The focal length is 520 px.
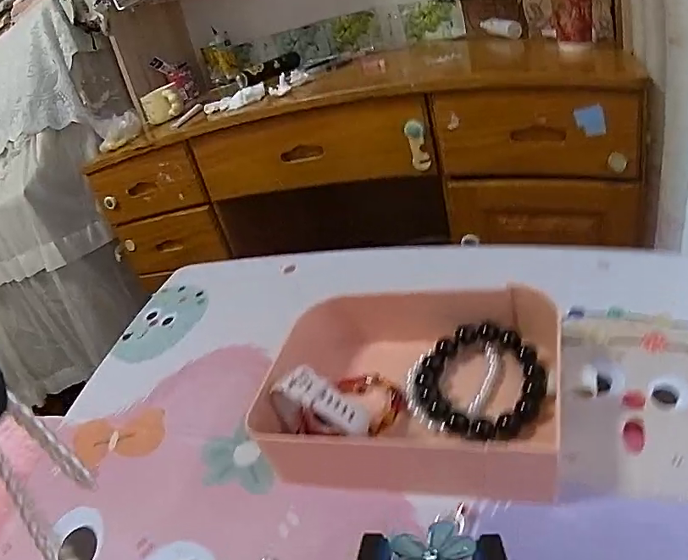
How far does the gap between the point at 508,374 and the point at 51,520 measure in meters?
0.368

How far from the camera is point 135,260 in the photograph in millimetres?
1269

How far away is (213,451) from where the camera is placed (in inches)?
13.47

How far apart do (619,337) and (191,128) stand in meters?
0.906

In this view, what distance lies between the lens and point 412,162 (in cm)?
88.0

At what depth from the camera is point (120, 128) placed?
1.117 m

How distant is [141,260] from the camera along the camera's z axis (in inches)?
49.73

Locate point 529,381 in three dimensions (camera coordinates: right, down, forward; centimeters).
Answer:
(11.2, 5.9, 29.5)

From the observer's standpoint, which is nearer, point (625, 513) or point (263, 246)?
point (625, 513)

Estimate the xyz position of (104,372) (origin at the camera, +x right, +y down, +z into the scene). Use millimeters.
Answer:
(-242, 77, 476)

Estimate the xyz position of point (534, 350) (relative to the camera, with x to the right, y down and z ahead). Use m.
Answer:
(0.121, 0.043, 0.312)

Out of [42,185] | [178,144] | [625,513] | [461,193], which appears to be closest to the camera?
[625,513]

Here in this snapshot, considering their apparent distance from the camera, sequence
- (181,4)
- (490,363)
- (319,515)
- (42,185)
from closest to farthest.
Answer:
1. (319,515)
2. (490,363)
3. (42,185)
4. (181,4)

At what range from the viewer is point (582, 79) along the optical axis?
2.265 ft

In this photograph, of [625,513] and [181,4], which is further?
[181,4]

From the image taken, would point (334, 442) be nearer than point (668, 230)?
Yes

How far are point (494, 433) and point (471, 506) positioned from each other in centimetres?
4.4

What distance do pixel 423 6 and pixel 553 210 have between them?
2.330 ft

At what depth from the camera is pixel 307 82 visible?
100.7cm

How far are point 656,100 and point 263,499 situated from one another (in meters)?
0.749

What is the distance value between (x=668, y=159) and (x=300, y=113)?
23.61 inches

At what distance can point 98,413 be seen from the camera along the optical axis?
0.424 metres

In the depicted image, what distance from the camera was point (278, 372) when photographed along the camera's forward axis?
32.5cm
